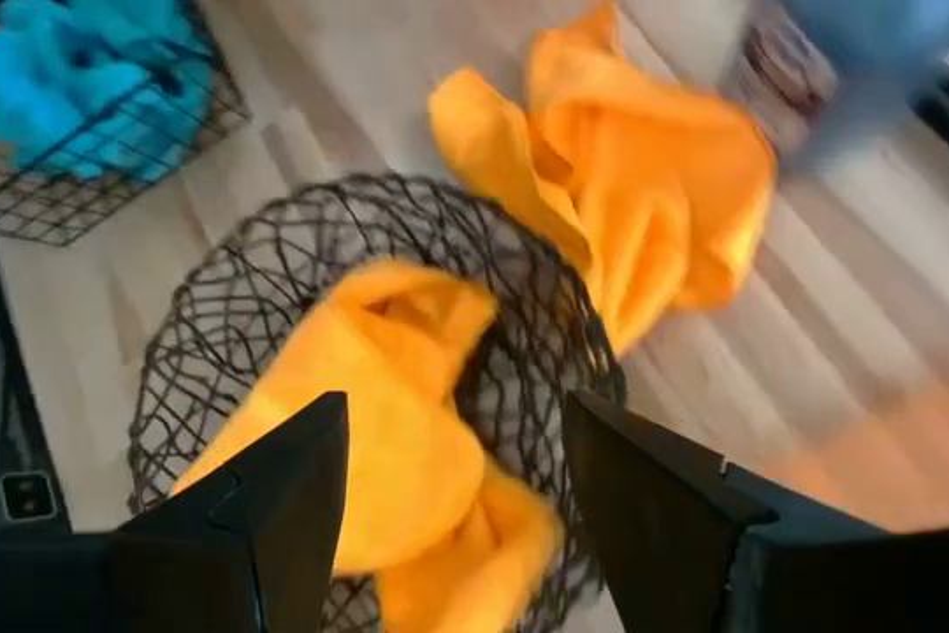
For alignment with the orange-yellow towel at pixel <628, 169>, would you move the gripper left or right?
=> Right
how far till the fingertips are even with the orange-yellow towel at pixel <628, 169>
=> 319 mm
